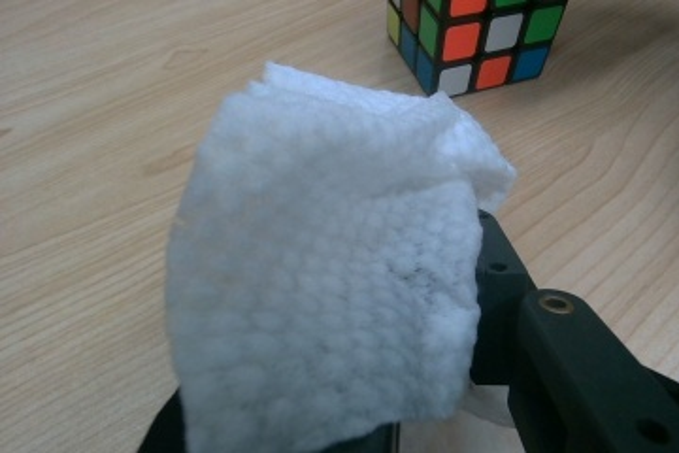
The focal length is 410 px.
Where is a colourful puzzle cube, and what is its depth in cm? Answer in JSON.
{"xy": [476, 40], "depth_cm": 15.9}
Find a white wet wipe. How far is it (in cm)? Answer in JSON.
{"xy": [321, 274], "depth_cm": 6.2}
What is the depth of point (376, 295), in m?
0.065
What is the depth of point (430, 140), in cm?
8.1
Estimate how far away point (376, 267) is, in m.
0.069
